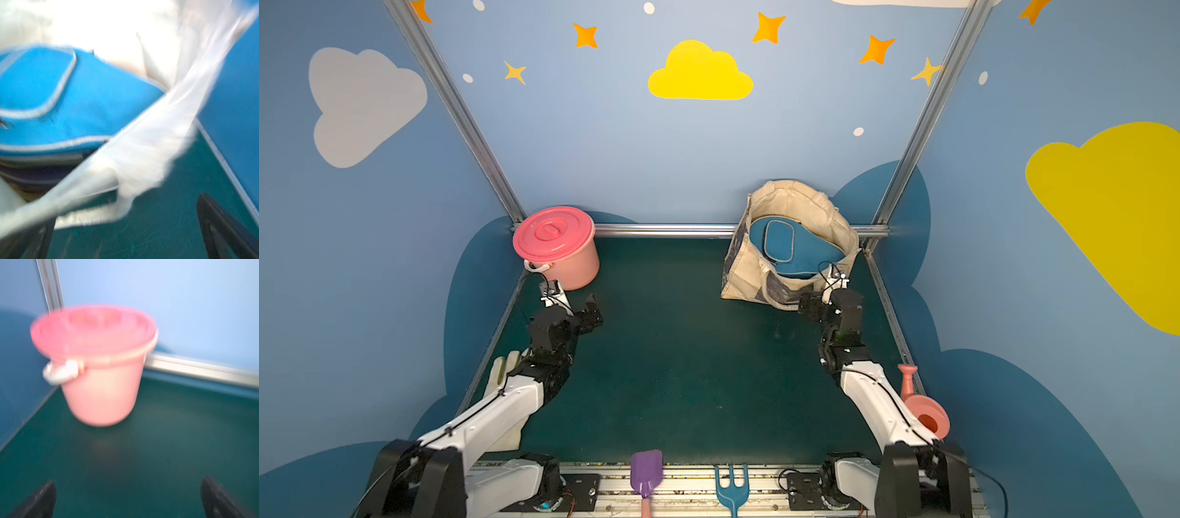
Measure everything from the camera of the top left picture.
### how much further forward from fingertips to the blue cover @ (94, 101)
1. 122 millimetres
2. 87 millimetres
1

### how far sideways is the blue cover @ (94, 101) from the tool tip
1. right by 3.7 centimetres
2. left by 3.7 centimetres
2

